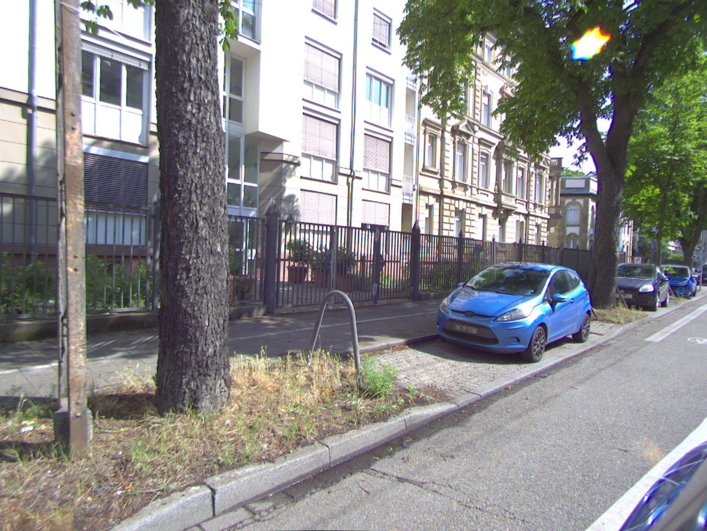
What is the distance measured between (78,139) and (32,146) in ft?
33.8

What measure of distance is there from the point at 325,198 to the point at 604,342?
1199 cm

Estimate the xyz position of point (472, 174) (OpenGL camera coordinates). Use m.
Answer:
(7.29, 5.41, -27.53)

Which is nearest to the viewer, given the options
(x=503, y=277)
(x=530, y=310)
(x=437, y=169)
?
(x=530, y=310)

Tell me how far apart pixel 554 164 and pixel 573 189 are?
34.7 feet

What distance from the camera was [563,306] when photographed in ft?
25.1

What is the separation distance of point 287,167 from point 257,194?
1.53m

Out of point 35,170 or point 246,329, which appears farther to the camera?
point 35,170

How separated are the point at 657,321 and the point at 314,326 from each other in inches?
387

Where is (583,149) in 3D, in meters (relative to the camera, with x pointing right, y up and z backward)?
(6.22, 3.03, -12.36)

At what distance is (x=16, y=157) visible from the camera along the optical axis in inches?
408

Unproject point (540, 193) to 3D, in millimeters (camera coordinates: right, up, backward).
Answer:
(14937, 5586, -36355)

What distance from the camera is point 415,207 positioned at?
23.3 meters

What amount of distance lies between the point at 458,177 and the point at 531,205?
10.6m

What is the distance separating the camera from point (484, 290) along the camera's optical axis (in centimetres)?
758

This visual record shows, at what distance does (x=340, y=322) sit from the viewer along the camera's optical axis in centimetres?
855

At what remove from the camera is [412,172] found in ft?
76.0

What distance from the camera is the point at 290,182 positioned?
16.9 metres

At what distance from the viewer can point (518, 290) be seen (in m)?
9.04

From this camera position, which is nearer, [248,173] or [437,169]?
[248,173]

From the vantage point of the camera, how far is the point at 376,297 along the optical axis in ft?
39.0

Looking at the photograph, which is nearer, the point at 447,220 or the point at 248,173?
the point at 248,173

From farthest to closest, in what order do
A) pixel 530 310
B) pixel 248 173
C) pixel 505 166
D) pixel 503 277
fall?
pixel 505 166 → pixel 248 173 → pixel 503 277 → pixel 530 310
